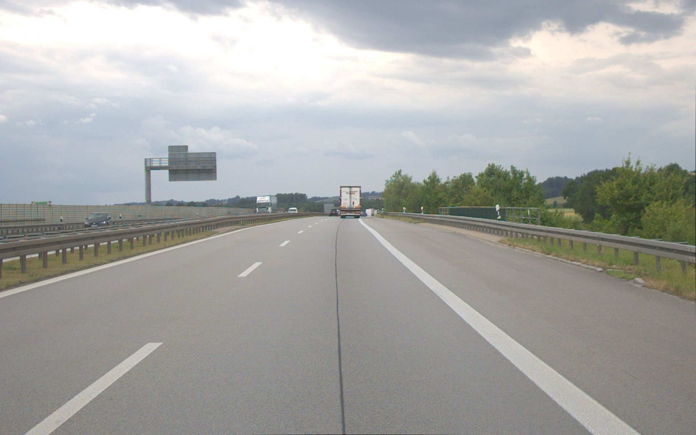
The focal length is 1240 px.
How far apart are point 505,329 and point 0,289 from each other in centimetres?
1000

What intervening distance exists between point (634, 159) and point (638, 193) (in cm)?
146

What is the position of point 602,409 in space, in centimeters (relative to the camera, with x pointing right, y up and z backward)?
(189, -144, -916)

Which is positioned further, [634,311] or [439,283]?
[439,283]

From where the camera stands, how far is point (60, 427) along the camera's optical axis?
8417 millimetres

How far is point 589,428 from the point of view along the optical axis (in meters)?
8.37

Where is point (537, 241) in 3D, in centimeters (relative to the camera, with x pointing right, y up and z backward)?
(605, -89, -3922)

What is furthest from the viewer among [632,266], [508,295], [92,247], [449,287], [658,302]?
[92,247]

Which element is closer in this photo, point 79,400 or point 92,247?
point 79,400

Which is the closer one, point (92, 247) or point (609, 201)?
point (92, 247)

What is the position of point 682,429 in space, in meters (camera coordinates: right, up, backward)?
(2.26, -1.44, -8.32)

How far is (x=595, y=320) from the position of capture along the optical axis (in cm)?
1606

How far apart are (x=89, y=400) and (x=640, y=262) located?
19.6 metres

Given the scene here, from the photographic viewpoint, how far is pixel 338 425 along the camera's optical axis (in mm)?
8477

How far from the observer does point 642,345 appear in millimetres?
13290

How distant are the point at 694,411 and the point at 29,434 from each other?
4.71 metres

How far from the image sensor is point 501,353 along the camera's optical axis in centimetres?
1251

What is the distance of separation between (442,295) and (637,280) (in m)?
5.69

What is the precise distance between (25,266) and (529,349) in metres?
17.2

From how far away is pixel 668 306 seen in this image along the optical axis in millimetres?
18010

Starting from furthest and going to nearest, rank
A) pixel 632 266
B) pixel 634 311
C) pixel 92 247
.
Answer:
pixel 92 247
pixel 632 266
pixel 634 311

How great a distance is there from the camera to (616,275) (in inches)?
993

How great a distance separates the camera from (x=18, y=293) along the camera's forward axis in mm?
20655
